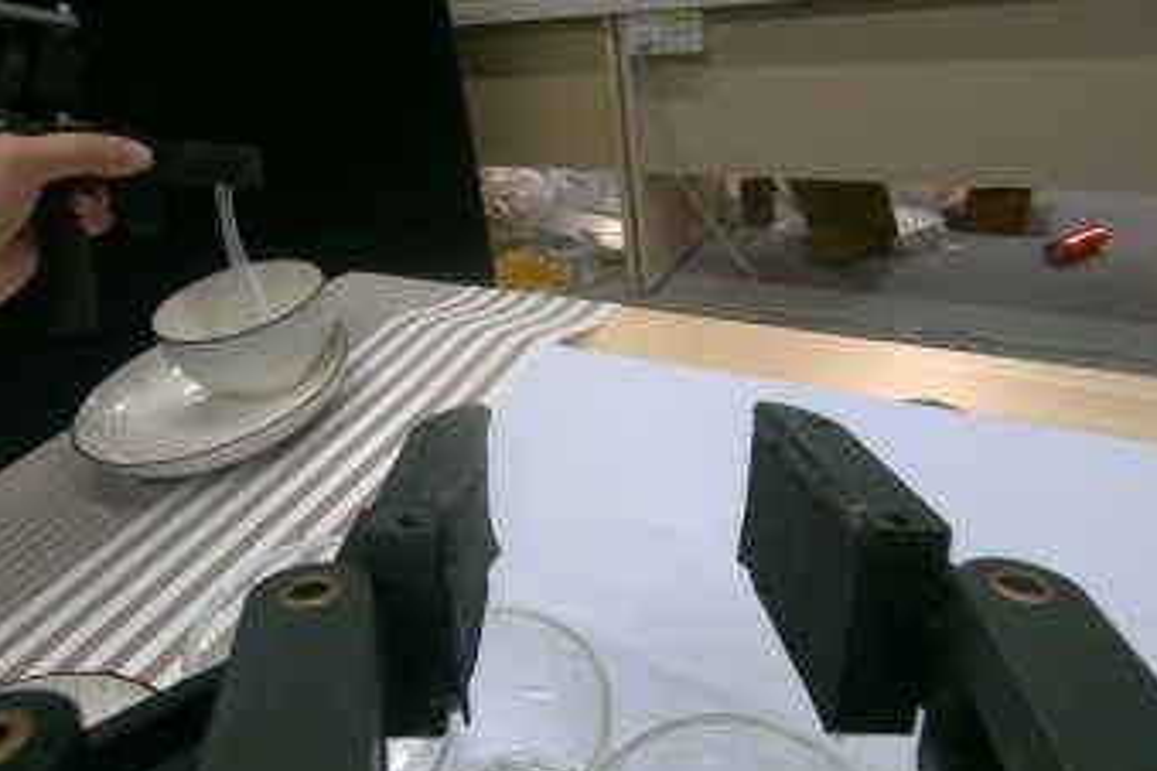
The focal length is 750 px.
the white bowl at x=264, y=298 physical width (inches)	4
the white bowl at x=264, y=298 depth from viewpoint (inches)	21
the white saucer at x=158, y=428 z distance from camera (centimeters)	50
